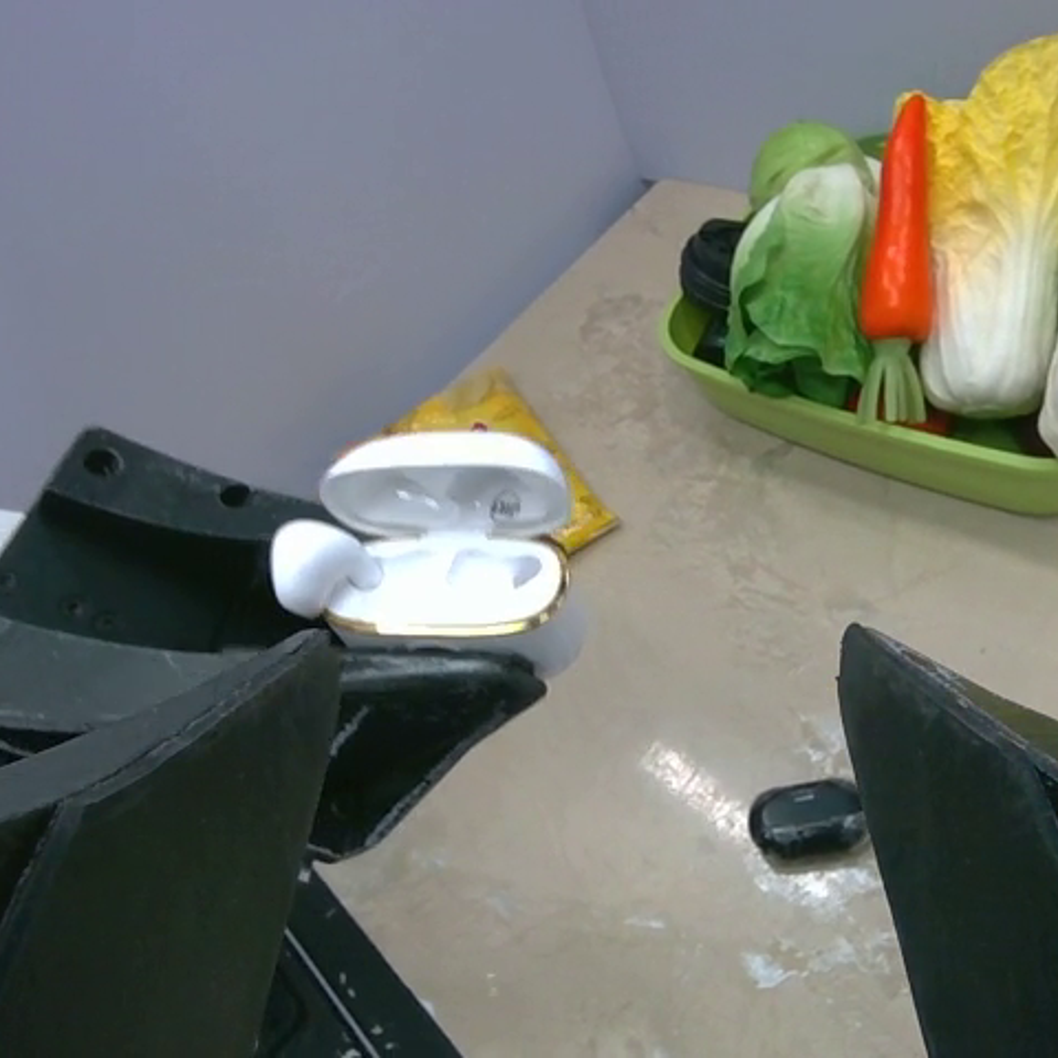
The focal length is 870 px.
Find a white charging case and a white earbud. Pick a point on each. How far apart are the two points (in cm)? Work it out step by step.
White charging case: at (446, 556), depth ≈ 17.7 cm
White earbud: at (318, 556), depth ≈ 16.8 cm
Gap across the image ≈ 2.3 cm
Depth gap = 17.7 - 16.8 = 0.9 cm
Total distance = sqrt(gap across the image^2 + depth gap^2) = sqrt(2.3^2 + 0.9^2) = 2.5 cm
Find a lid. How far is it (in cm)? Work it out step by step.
Pixel: (483, 483)
Edge pixels: (320, 486), (565, 482)
Apparent size = sqrt((565 - 320)^2 + (486 - 482)^2) = 245 px
Actual size ≈ 5.1 cm
Distance = focal length * actual size / apparent size = 870 * 5.1 / 245 = 18.1 cm
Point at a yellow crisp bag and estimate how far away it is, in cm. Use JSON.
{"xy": [479, 402], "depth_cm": 75.7}
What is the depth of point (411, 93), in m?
0.743
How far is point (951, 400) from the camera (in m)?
0.515
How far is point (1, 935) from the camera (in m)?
0.065
